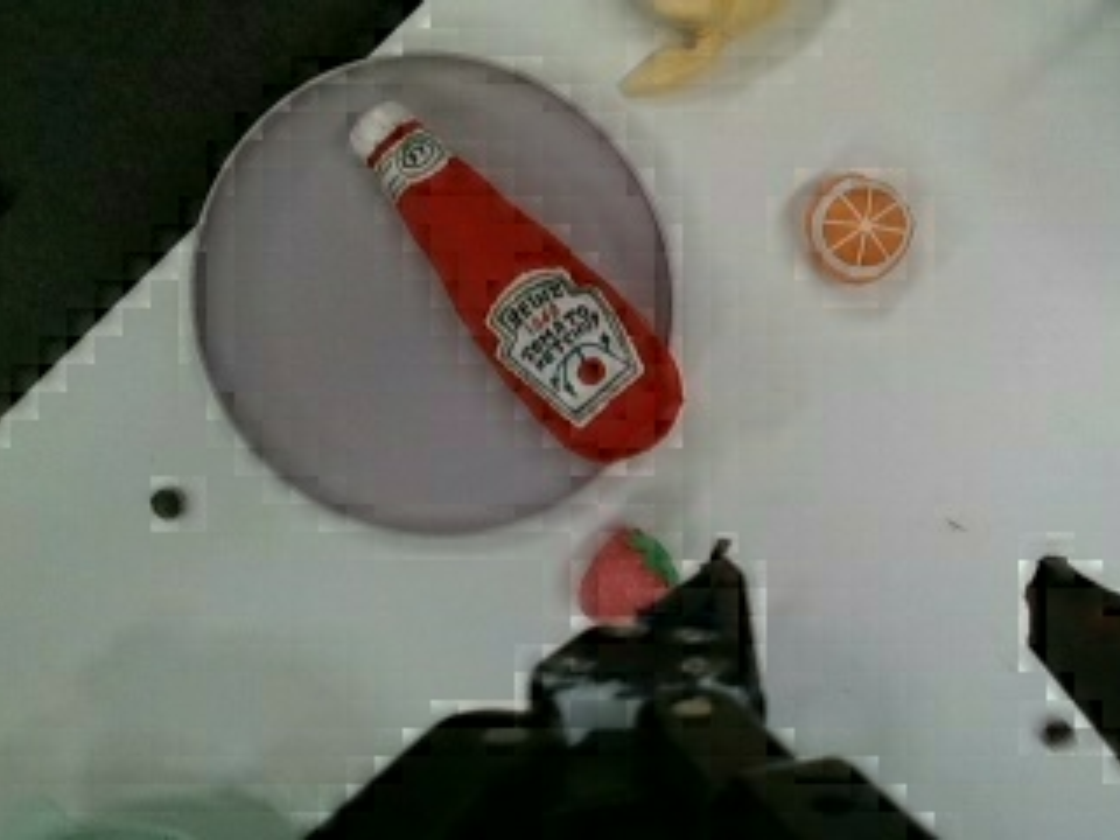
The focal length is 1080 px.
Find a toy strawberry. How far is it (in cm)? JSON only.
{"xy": [624, 575], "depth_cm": 54.1}
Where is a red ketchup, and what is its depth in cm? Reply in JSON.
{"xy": [523, 323], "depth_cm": 49.5}
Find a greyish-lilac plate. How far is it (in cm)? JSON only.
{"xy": [302, 383], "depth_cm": 53.2}
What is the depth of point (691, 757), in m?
0.100
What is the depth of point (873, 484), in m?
0.567
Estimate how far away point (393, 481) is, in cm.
54.0
